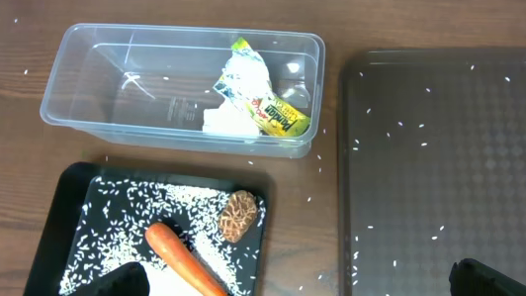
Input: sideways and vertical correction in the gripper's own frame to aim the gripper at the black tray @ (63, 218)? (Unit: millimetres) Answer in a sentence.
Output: Aligning the claw with the black tray @ (63, 218) in the gripper's frame takes 303 mm left and 170 mm down.
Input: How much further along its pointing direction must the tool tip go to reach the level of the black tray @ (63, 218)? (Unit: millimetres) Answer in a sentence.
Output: The approach-axis offset between the TCP and the black tray @ (63, 218) is 263 mm.
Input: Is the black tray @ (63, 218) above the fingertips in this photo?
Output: Yes.
